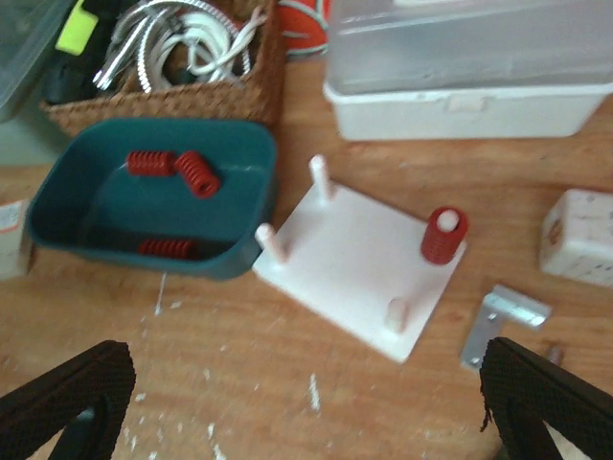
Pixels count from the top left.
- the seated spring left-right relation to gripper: right
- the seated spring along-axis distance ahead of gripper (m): 0.184
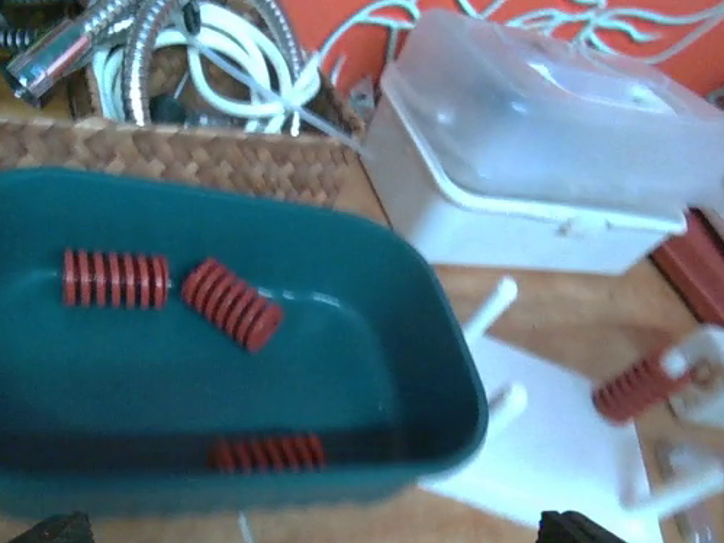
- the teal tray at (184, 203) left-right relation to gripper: left
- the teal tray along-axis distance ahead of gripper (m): 0.224
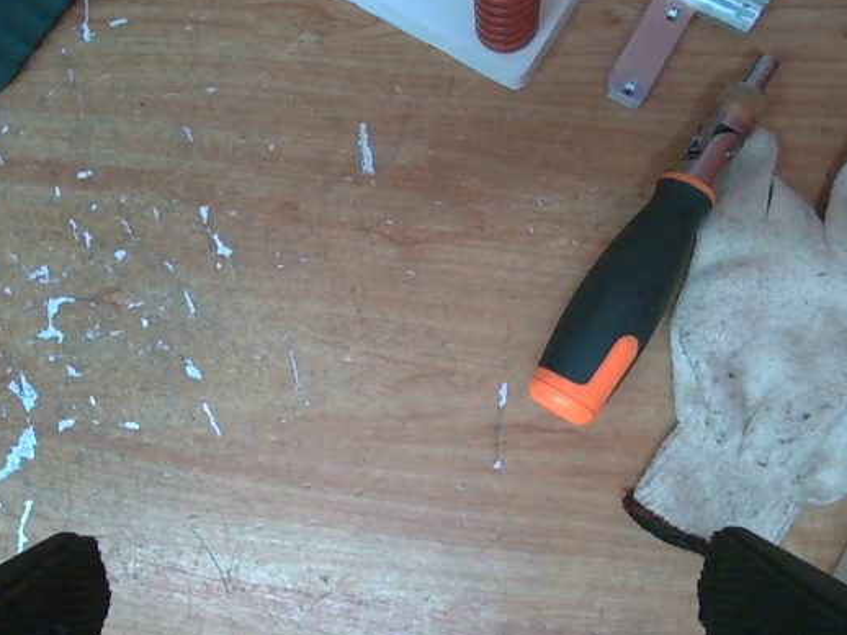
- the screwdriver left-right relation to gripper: right
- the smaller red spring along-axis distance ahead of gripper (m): 0.221
